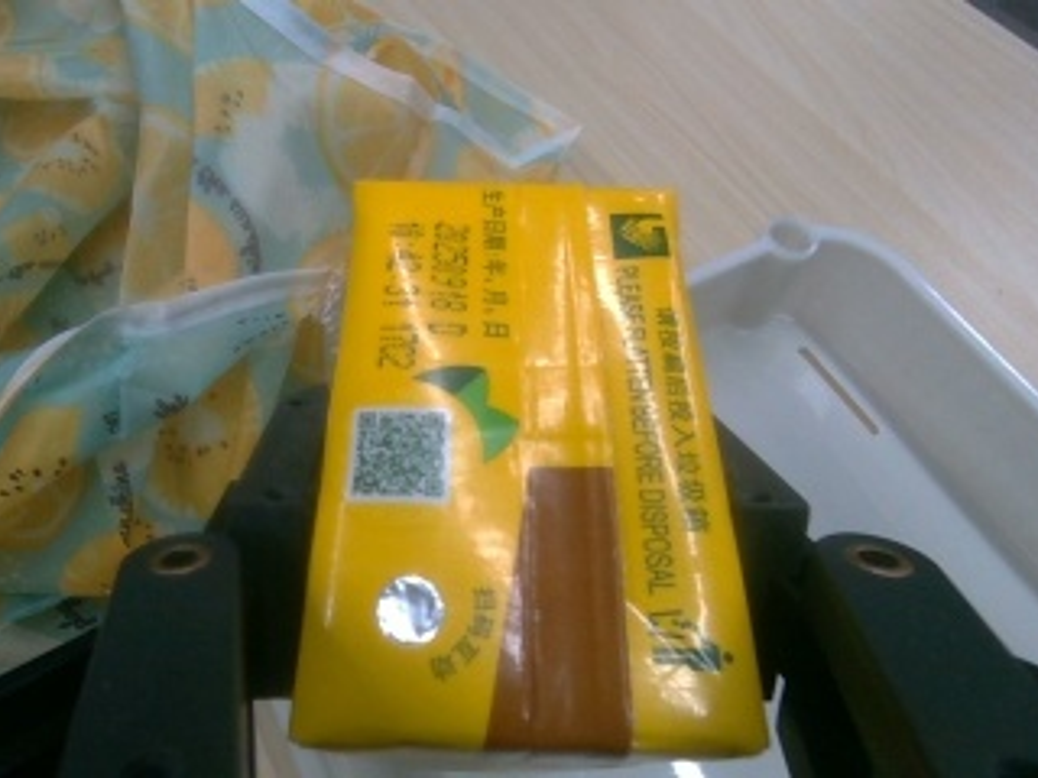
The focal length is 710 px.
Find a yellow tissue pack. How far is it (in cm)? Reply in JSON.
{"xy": [527, 611], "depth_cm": 6.8}
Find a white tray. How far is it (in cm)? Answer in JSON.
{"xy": [932, 458], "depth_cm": 22.0}
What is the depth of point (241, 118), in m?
0.17
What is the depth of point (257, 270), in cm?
17.2
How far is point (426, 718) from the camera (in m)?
0.06
